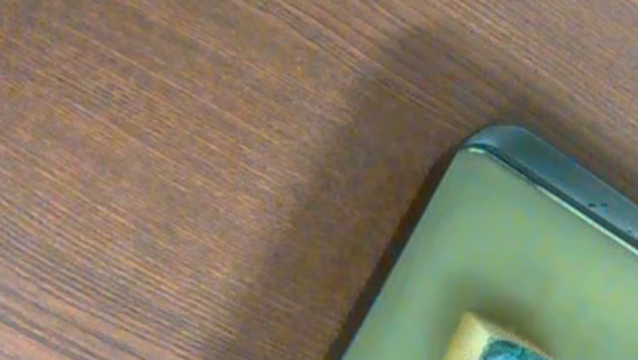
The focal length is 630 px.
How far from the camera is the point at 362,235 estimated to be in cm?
28.1

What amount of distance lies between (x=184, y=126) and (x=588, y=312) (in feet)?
0.679

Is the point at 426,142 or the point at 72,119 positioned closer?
the point at 72,119

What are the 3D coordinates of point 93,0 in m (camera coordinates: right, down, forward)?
(-0.092, -0.074, 0.264)

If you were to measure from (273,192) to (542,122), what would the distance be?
0.438ft

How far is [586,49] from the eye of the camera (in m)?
0.301

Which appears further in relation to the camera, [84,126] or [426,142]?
[426,142]

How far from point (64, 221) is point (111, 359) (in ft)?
0.194

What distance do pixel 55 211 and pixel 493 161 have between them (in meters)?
0.190

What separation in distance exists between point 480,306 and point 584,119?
0.347 ft

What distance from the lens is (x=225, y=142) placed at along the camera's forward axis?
0.272 metres

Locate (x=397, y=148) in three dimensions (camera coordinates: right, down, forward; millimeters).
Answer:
(36, -15, 284)

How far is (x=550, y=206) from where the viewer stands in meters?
0.291

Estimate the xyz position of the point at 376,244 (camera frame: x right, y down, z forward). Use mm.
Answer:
(26, 29, 282)

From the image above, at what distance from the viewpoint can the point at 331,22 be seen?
0.920ft

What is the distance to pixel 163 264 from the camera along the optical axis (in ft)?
0.876

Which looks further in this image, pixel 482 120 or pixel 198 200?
pixel 482 120

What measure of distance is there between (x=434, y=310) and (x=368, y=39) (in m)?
0.126

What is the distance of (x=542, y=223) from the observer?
0.953 ft

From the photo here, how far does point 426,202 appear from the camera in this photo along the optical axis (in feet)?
0.932

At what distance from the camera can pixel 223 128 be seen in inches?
10.70
